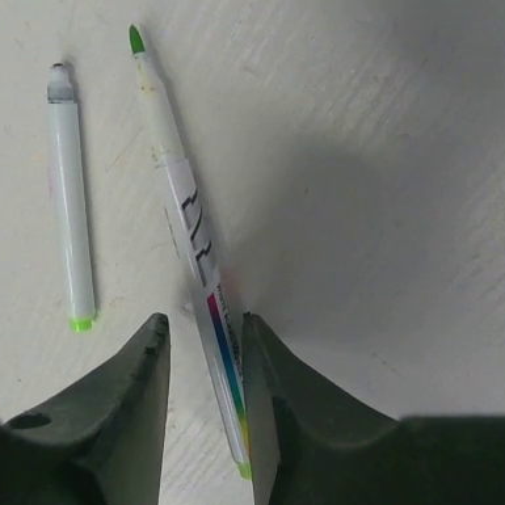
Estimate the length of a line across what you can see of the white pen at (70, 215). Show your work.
Actual size ~ 8.1 cm
Edge pixels: (57, 65), (80, 331)
Size in pixels = sqrt((80 - 57)**2 + (331 - 65)**2) = 267 px
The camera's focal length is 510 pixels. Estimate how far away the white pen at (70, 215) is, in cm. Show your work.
Depth = focal length * actual size / size in pixels = 510 * 8.1 / 267 = 15.5 cm
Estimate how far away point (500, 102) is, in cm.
11.1
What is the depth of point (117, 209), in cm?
15.6
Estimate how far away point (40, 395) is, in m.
0.196
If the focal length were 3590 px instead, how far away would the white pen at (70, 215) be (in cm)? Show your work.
Depth = focal length * actual size / size in pixels = 3590 * 8.1 / 267 = 108.9 cm
